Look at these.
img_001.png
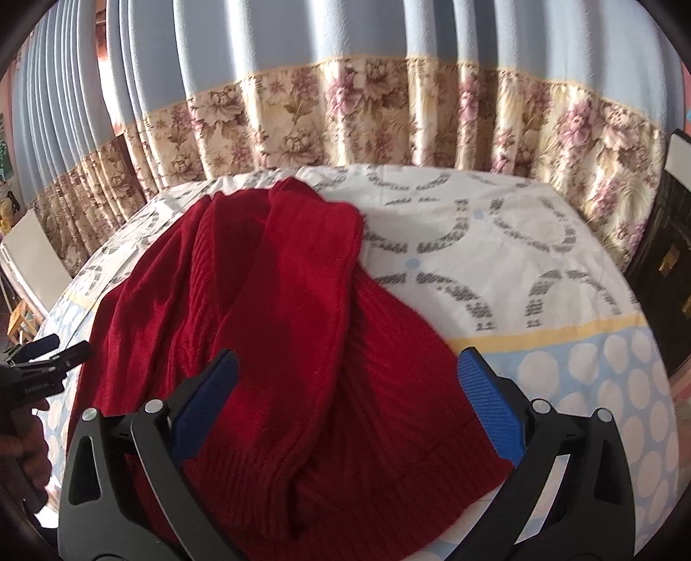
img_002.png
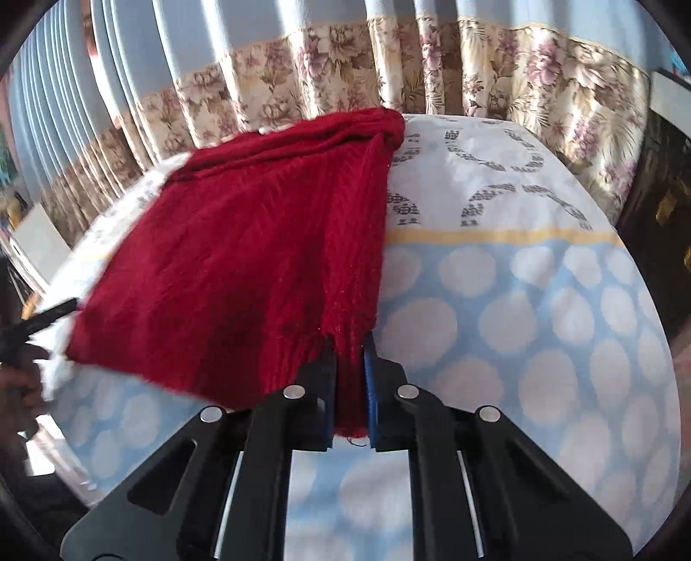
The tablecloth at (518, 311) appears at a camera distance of 0.153 m.
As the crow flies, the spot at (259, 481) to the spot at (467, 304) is 0.161 m.
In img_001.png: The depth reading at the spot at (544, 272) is 0.254 m.
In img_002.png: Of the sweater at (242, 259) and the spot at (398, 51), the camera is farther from the spot at (398, 51).
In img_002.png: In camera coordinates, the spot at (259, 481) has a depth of 0.044 m.
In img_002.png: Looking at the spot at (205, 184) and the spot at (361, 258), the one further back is the spot at (205, 184).
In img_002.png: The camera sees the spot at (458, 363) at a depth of 0.141 m.
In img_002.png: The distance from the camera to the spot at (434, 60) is 0.443 m.
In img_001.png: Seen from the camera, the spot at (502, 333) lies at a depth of 0.208 m.
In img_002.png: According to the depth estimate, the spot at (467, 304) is 0.166 m from the camera.
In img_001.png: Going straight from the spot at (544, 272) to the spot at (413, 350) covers 0.205 m.
